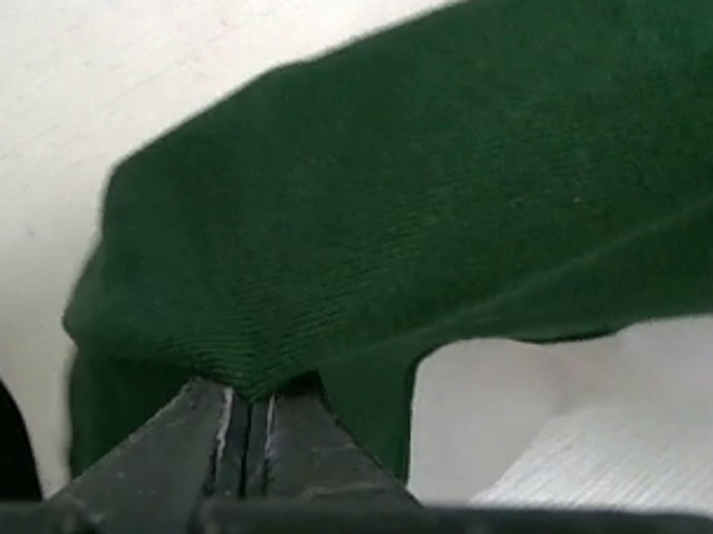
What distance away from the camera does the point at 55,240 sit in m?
0.435

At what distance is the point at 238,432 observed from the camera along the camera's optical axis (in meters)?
0.102

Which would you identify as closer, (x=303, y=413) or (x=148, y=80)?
(x=303, y=413)

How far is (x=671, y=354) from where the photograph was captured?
1.503 ft

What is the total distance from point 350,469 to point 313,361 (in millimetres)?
37

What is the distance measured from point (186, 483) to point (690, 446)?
408 mm

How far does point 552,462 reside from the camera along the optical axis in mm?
439

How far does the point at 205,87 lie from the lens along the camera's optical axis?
1.519 ft

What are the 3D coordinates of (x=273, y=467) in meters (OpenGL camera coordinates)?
(-0.008, -0.020, -0.090)

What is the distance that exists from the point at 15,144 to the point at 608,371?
1.018 ft

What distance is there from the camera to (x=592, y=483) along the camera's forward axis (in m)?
0.439

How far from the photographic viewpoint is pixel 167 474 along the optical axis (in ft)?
0.285

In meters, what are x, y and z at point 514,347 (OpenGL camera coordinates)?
(0.075, -0.039, -0.449)

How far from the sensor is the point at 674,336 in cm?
46.0

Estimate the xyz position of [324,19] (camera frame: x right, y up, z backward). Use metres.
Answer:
(-0.017, 0.130, -0.480)

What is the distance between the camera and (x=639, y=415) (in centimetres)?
44.9

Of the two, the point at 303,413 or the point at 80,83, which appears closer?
the point at 303,413

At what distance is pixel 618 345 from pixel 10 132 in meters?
0.316

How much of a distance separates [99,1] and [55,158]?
0.089 m

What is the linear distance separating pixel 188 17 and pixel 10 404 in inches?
8.41
